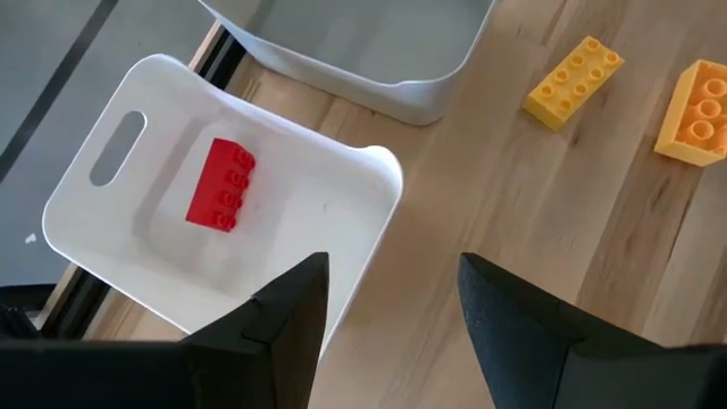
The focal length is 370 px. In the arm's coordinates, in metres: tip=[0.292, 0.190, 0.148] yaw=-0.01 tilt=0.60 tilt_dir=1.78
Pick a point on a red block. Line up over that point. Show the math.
Red block: at (223, 182)
Where the gripper would land: (415, 286)
Error right in the image ≈ -0.133 m
Error up in the image ≈ 0.074 m
Image right, in the arm's axes = (cos(yaw), sin(yaw)) = (cos(-0.01), sin(-0.01)) = (1.000, -0.010)
Image up, in the arm's axes = (-sin(yaw), cos(yaw)) = (0.010, 1.000)
Move = error right × image right + error up × image up = -0.133 × (1.000, -0.010) + 0.074 × (0.010, 1.000) = (-0.132, 0.075) m
Goal = tip + move = (0.292, 0.190) + (-0.132, 0.075) = (0.160, 0.265) m
Distance to move = √((-0.132)² + 0.075²) = 0.152 m
Lined up before moving (within 0.02 m)? 0.152 ≥ 0.02, so no
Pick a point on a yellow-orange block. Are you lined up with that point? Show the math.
Yellow-orange block: at (592, 63)
Where the gripper would land: (415, 286)
Error right in the image ≈ 0.131 m
Error up in the image ≈ 0.152 m
Image right, in the arm's axes = (cos(yaw), sin(yaw)) = (cos(-0.01), sin(-0.01)) = (1.000, -0.010)
Image up, in the arm's axes = (-sin(yaw), cos(yaw)) = (0.010, 1.000)
Move = error right × image right + error up × image up = 0.131 × (1.000, -0.010) + 0.152 × (0.010, 1.000) = (0.133, 0.151) m
Goal = tip + move = (0.292, 0.190) + (0.133, 0.151) = (0.425, 0.341) m
Distance to move = √(0.133² + 0.151²) = 0.201 m
Lined up (within 0.02 m)? 0.201 ≥ 0.02, so no
